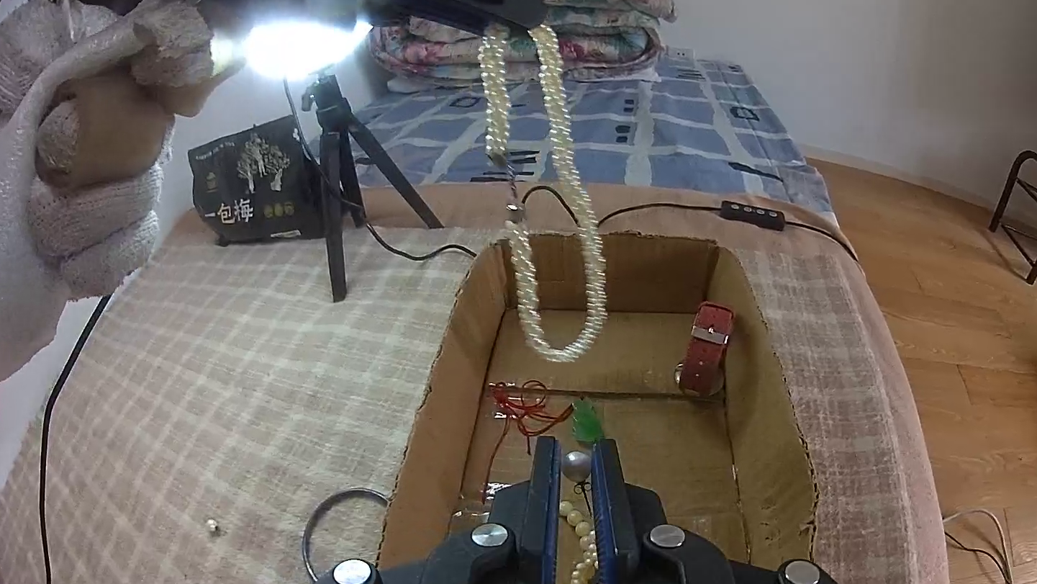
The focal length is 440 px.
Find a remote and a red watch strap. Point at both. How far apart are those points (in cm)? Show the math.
Remote: pixel (753, 214), depth ≈ 41.6 cm
Red watch strap: pixel (709, 348), depth ≈ 22.8 cm
Gap in the image plane ≈ 17.3 cm
Depth gap = 41.6 − 22.8 = 18.8 cm
Distance = √(gap in the image plane² + depth gap²) = √(17.3² + 18.8²) = 25.5 cm
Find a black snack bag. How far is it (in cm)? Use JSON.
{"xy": [252, 182], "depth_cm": 41.4}
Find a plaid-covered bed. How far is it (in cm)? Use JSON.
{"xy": [205, 380], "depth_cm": 30.2}
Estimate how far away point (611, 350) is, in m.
0.30
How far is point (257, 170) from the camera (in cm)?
40.4
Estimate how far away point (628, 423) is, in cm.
26.0
